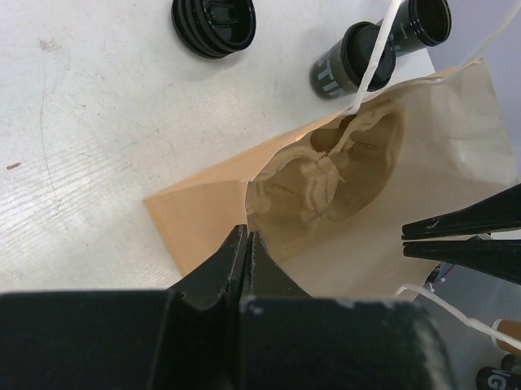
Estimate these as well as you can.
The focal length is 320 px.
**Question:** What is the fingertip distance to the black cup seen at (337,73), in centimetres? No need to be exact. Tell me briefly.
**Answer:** Straight-line range from the fingertips to the black cup seen at (337,73): 35 centimetres.

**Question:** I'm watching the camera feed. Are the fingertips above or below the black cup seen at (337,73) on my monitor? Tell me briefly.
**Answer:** In the 2D image, the fingertips are below the black cup seen at (337,73).

